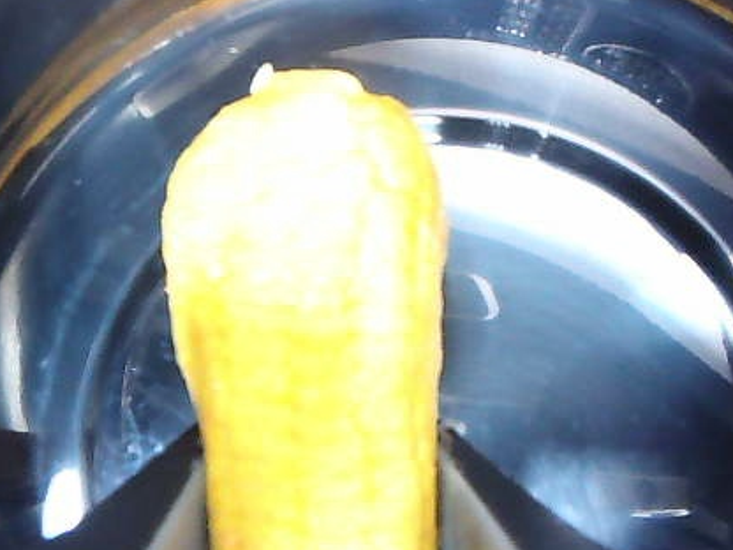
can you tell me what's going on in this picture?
a gripper is holding a long, rounded yellow thing that looks like corn, seen close up in bright light. behind it is a shiny, round metallic container with lots of curved reflections.

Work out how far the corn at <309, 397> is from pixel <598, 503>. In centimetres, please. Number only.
9.6

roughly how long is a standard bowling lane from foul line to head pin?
about 18 metres (60 feet)

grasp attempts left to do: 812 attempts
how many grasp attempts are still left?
there are 812 attempts left to do.

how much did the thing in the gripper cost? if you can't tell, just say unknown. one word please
unknown

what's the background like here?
it's the shiny, curved inside of what looks like a round metal pot or bowl.

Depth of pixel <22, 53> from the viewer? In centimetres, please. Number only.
12.7

